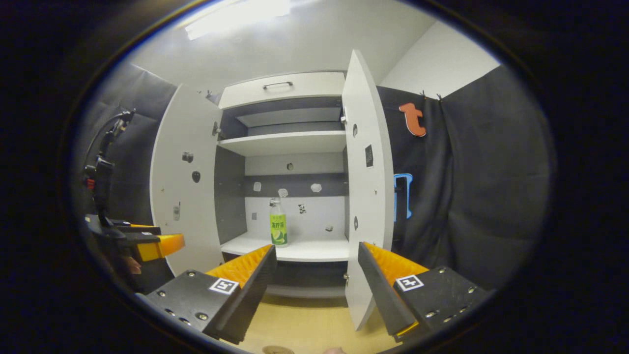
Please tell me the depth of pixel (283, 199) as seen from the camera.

About 79.1 centimetres

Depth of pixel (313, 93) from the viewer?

About 50.8 centimetres

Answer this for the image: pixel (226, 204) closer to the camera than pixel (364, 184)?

No

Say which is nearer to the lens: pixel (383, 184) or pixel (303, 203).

Pixel (383, 184)

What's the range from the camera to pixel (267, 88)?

About 51.4 centimetres

